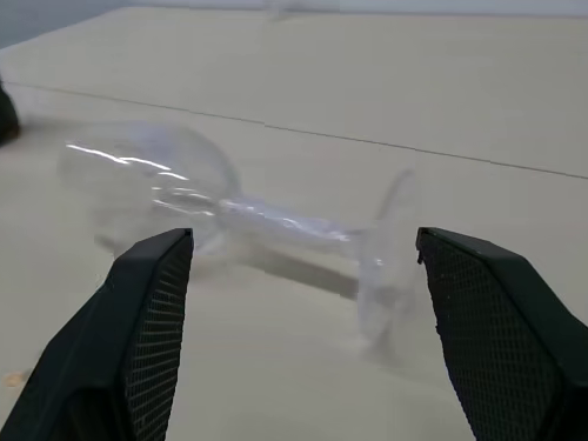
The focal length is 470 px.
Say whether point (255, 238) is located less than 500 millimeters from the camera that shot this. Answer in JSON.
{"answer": true}
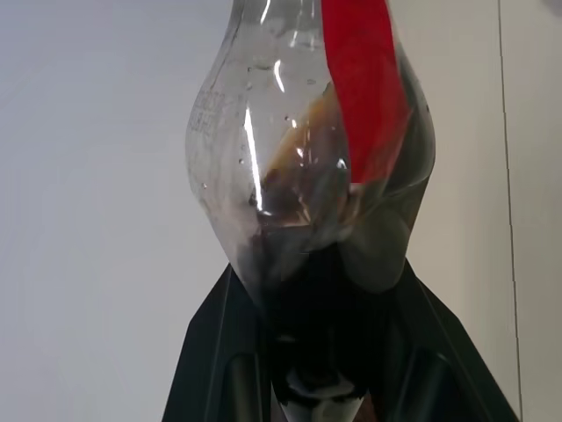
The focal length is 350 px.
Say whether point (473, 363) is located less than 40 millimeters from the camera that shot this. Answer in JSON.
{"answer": false}
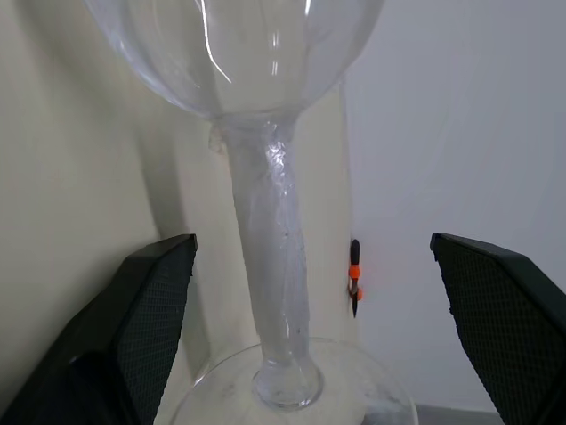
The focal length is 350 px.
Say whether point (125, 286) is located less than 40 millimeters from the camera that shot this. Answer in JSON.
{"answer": false}
